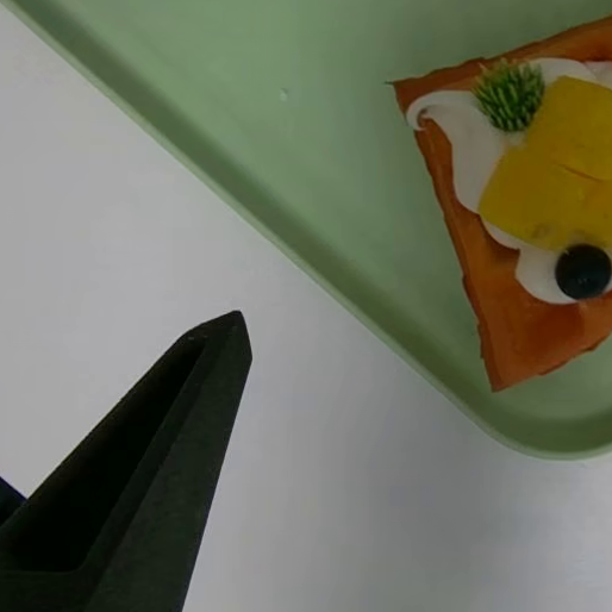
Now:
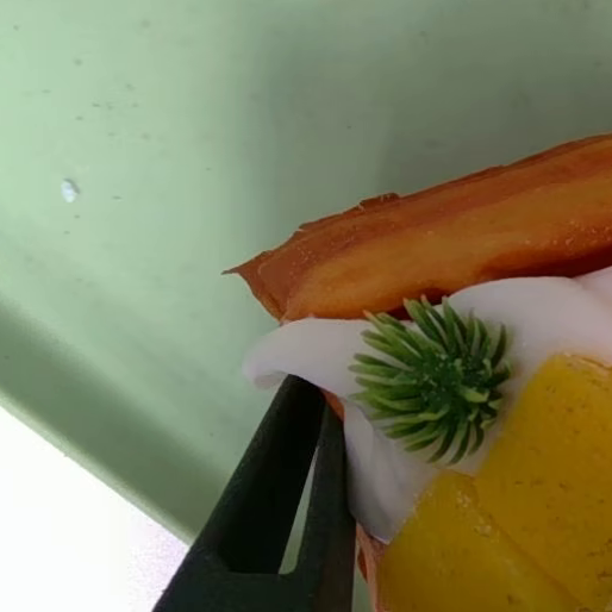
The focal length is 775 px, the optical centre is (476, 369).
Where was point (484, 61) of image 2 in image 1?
[508, 4]
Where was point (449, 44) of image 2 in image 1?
out of view
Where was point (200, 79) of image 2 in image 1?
[358, 26]
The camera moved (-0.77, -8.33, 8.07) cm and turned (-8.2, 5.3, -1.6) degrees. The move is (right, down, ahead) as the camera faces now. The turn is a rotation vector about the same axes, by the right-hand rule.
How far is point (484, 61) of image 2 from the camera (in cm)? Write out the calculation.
Same point in image 1: (508, 4)
Lens distortion: small
Corrected for the turn = (508, 4) rotated by (8.2, -5.3, 1.6) degrees = (448, -142)
Disparity in y = -142 - 61 = -203 px
Pixels from centre = -142 - 369 = -511 px
Depth = (focal length × move down - pixels from centre × move ahead) / disparity = (775 × (-8.33) - (-511) × 8.07) / (-203) = (-6455.75 - (-4123.77)) / (-203) = -2331.98 / (-203) = 11.5 cm
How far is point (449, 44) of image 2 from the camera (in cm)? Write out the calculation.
Same point in image 1: out of view, so can't triangulate
Estimated depth ≈ 11.1 cm
